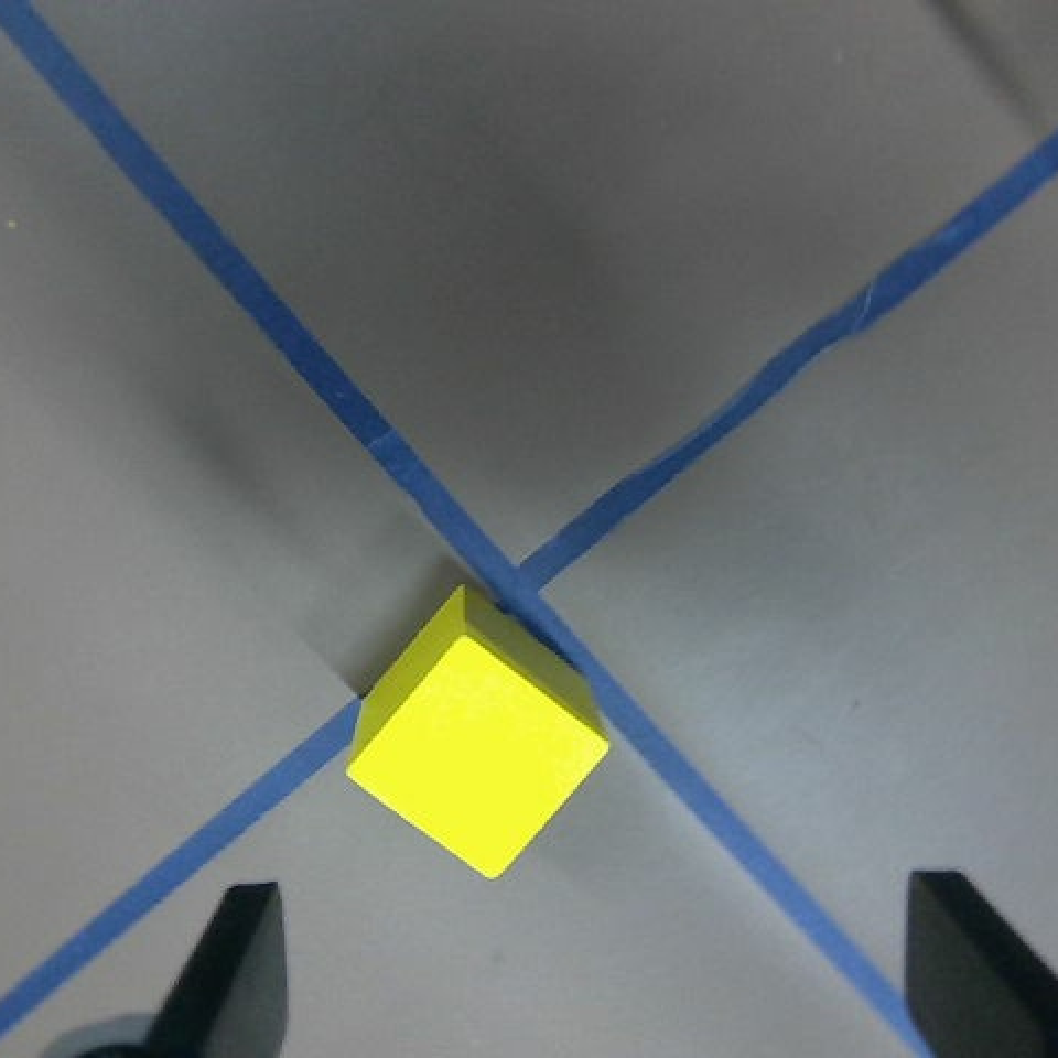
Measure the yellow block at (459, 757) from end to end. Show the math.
True size ≈ 6.4 cm
Edge pixels: (408, 821), (548, 648)
Size in the image = √((548 - 408)² + (821 - 648)²) = 223 px
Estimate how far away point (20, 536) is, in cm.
29.3
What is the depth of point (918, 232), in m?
0.291
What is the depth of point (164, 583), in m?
0.299
